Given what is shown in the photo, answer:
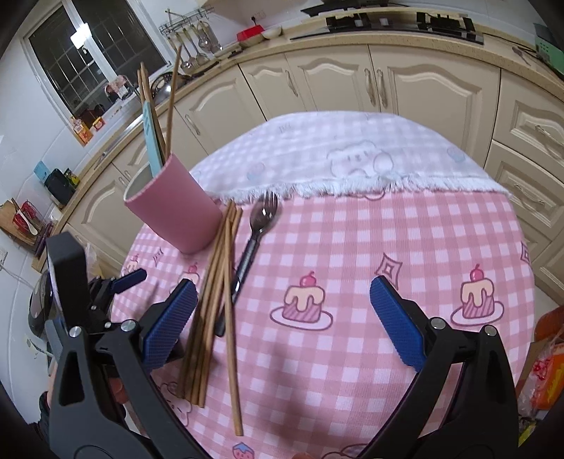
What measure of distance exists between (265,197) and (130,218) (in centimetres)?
109.3

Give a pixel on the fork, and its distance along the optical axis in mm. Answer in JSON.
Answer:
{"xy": [252, 236], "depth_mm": 232}

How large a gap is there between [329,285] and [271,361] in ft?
0.266

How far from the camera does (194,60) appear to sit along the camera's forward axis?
1217 millimetres

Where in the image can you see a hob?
(387, 21)

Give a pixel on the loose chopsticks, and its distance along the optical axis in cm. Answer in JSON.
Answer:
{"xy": [215, 293], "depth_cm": 20.7}

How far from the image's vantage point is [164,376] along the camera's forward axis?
0.164 m

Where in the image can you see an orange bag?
(550, 381)

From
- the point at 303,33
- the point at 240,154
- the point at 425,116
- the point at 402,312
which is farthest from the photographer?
the point at 303,33

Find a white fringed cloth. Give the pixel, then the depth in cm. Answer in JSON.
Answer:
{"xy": [335, 155], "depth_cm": 26.4}

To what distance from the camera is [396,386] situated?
0.344 ft

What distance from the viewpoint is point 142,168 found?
0.761 feet

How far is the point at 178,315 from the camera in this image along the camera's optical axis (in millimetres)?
86

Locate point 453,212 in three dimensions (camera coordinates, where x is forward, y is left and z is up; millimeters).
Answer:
(163, -163, 5)

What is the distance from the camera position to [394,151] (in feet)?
0.760

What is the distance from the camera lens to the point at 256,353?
15.9 cm

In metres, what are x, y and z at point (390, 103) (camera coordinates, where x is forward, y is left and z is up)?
(0.587, -0.351, 0.377)

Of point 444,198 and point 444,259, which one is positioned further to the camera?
point 444,198

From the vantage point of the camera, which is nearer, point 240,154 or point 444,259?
point 444,259

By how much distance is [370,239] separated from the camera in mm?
186

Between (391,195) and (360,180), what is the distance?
1.49 inches

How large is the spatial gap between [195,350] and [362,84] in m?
0.811
